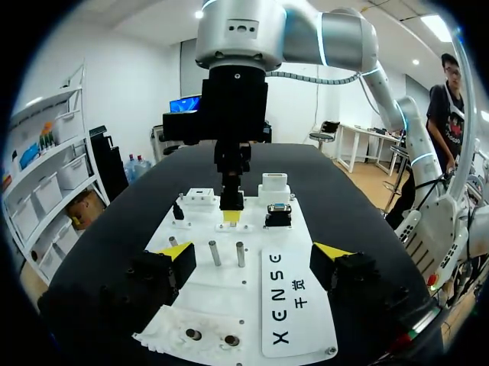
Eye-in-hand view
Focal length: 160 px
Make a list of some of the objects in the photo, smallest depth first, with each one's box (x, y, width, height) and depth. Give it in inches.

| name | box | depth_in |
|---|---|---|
| yellow block | [314, 242, 39, 18] | 3.2 |
| yellow block | [156, 242, 36, 20] | 3.2 |
| metal peg | [236, 242, 9, 26] | 6.4 |
| metal peg | [209, 240, 12, 26] | 6.4 |
| white socket block | [262, 173, 25, 18] | 11.2 |
| water bottle | [124, 154, 12, 30] | 60.9 |
| computer monitor | [170, 96, 31, 17] | 98.9 |

